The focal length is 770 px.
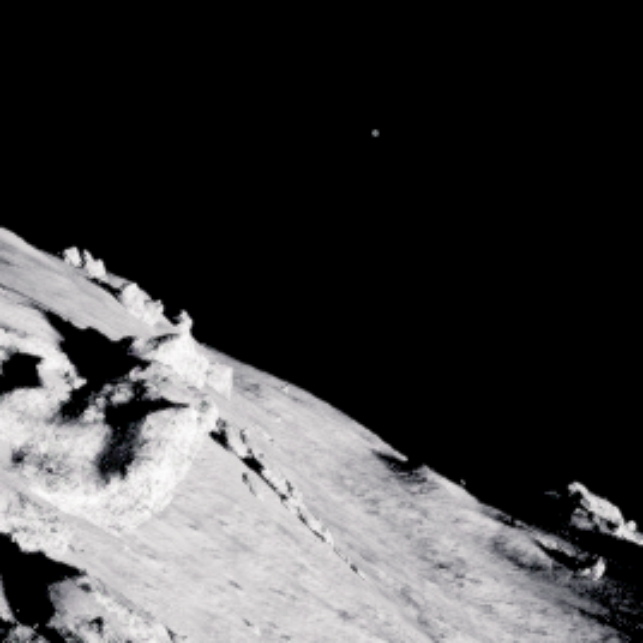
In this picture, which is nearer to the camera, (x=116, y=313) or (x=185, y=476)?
(x=185, y=476)

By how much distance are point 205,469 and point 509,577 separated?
62.3 m

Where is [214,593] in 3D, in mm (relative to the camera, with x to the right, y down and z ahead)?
(-2108, 5091, 15087)

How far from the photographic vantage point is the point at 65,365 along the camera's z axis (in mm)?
18384

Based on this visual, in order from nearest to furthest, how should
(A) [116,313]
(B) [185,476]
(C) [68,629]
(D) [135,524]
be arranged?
1. (C) [68,629]
2. (D) [135,524]
3. (B) [185,476]
4. (A) [116,313]

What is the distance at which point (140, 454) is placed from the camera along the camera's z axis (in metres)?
13.7

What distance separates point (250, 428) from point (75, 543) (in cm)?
4590

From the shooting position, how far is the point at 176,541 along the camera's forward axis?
1576 cm

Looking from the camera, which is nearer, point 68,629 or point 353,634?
point 68,629

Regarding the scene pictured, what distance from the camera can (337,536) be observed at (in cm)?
4021

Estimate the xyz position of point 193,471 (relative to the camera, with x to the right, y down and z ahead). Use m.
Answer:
(-3.40, 3.78, 20.10)

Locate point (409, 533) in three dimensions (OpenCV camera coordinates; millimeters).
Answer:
(6998, 17563, 68181)

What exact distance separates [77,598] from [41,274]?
167 ft

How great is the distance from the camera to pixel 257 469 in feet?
84.1

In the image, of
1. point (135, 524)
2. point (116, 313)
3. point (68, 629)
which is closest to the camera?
point (68, 629)

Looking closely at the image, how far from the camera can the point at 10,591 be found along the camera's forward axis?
8893 millimetres

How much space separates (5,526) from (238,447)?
50.0 feet

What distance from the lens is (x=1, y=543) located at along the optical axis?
9.77m

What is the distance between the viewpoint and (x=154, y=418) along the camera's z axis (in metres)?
14.1

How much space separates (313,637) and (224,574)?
2551 millimetres

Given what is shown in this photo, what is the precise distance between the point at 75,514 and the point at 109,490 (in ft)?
2.16

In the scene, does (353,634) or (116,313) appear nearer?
(353,634)

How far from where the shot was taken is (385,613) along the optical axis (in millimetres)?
23995
